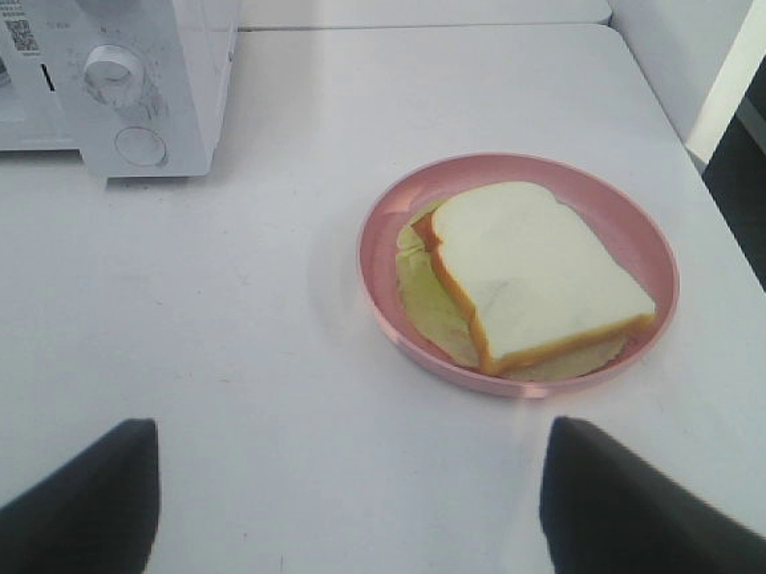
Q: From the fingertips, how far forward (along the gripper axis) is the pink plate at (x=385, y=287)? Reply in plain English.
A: The approach-axis offset between the TCP and the pink plate at (x=385, y=287) is 31.9 cm.
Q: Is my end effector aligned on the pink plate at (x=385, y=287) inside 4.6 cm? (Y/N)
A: N
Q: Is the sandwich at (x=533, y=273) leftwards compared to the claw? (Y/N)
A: N
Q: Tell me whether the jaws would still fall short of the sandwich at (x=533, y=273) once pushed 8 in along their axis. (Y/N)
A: Y
